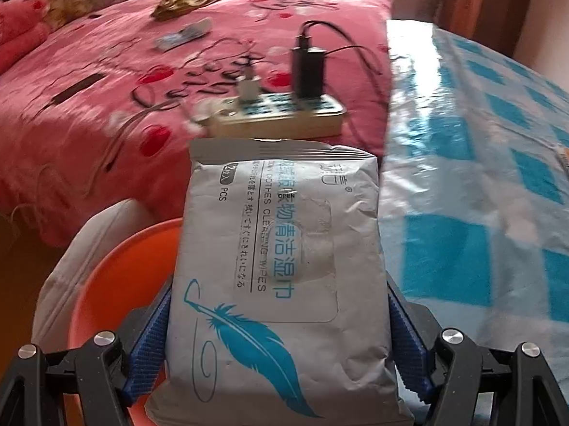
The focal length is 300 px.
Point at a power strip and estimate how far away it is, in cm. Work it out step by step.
Pixel: (276, 115)
Edge pixels: (210, 115), (344, 115)
Apparent size = 344 - 210 = 134 px
Physical size: about 16.4 cm
Distance = focal length * physical size / apparent size = 300 * 16.4 / 134 = 36.7 cm
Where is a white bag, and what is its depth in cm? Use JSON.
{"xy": [278, 358], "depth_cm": 8.1}
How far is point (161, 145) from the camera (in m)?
0.362
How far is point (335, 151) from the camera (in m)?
0.144
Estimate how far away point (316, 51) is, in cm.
35.2
